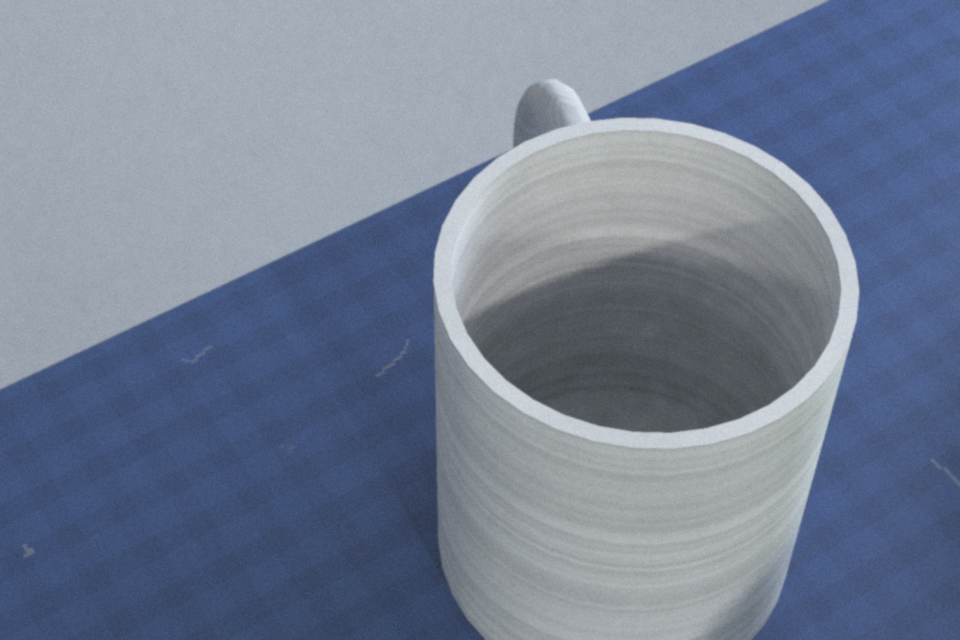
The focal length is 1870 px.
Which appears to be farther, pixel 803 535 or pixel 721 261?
pixel 803 535

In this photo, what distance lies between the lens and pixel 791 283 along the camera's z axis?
34.5cm

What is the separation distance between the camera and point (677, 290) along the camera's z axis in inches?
14.68

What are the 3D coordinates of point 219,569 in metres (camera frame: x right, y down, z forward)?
(-0.053, 0.051, 0.381)

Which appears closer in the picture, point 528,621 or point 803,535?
point 528,621

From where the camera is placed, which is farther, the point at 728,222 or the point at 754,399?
the point at 754,399

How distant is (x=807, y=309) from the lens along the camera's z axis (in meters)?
0.342

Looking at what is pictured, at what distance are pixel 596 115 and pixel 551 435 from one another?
0.570ft

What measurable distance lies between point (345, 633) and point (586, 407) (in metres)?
0.072

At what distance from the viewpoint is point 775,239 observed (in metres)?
0.344

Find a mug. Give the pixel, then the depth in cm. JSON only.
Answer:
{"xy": [633, 337], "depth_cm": 38.8}

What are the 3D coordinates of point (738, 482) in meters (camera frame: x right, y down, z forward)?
(0.043, 0.027, 0.311)

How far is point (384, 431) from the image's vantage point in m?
0.402

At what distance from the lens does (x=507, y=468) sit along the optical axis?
31.7 cm

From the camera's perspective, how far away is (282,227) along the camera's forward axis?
4.773 feet

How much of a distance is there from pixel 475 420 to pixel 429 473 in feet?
0.267

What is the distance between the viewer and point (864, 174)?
0.449 meters

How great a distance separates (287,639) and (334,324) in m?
0.079
